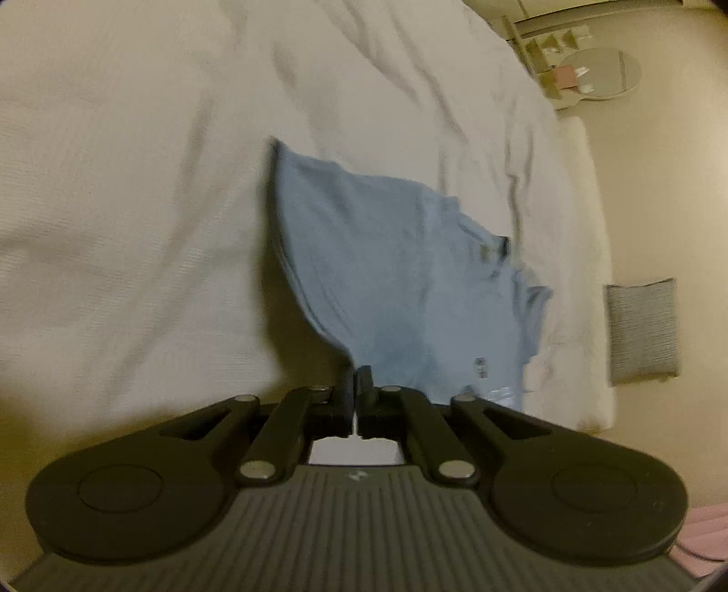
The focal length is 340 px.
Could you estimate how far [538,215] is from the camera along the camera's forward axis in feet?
2.10

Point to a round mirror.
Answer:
[600,75]

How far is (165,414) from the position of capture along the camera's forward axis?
0.11 meters

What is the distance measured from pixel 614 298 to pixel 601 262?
18.4cm

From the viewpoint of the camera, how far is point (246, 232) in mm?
149

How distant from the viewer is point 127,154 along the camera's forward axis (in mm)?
101

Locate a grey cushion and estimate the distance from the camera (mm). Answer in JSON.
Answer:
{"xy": [642, 332], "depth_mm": 1094}

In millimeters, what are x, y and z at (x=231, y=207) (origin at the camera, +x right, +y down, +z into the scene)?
(-59, -40, 142)

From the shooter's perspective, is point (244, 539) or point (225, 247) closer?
point (244, 539)

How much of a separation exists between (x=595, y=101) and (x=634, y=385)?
5.291ft

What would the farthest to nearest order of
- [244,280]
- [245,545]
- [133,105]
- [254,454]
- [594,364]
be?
[594,364]
[244,280]
[133,105]
[254,454]
[245,545]

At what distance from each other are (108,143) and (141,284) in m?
0.06

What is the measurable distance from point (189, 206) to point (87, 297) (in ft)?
0.19

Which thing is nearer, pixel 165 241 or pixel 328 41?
pixel 165 241

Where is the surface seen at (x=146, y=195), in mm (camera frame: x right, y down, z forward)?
(-85, -39, 109)

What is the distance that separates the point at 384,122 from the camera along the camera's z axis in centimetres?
23.7

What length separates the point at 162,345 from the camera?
0.11m

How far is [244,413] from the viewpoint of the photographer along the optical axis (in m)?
0.09

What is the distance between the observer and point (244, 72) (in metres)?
0.14
